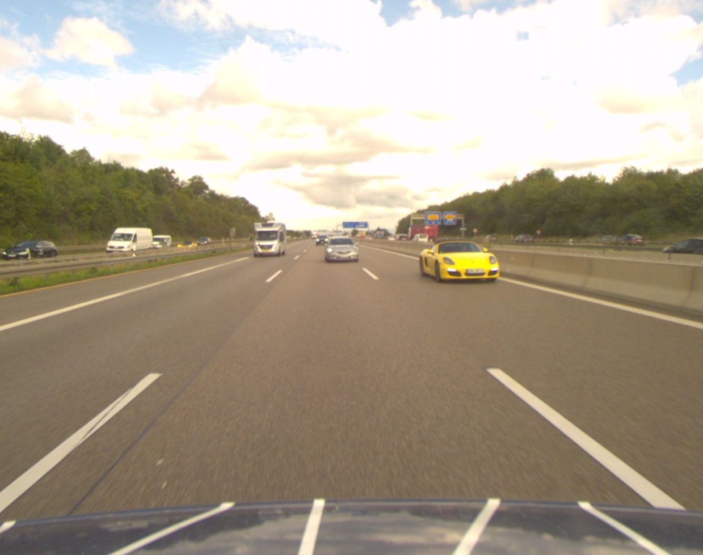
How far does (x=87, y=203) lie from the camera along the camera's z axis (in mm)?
55957

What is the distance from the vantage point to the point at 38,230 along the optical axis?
45498mm

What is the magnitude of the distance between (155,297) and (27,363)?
7593mm

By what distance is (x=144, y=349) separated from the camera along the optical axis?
782 centimetres

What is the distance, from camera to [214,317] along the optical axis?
10699 mm

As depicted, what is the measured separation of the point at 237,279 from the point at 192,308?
25.9 feet

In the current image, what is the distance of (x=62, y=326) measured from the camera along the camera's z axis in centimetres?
989

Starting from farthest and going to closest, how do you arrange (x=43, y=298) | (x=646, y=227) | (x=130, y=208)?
(x=646, y=227) → (x=130, y=208) → (x=43, y=298)

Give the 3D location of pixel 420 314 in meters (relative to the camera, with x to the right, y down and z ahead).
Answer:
(1.31, 0.71, 10.40)

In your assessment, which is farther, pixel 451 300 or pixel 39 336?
pixel 451 300

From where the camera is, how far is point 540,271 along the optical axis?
15972 millimetres

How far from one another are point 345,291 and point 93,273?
13526 millimetres

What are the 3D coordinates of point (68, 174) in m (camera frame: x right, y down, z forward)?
(-32.22, -11.60, 55.75)

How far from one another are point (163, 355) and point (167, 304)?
598 centimetres

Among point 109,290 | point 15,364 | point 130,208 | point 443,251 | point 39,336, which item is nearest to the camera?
point 15,364

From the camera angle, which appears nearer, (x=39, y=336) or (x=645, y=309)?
(x=39, y=336)

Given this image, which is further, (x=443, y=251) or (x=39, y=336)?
(x=443, y=251)

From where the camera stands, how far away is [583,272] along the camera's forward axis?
1347 cm

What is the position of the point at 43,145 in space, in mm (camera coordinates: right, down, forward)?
(-38697, -16401, 60996)

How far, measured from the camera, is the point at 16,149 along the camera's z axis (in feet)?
164

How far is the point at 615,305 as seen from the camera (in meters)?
11.3

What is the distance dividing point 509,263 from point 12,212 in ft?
137

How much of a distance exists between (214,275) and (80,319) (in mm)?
11385
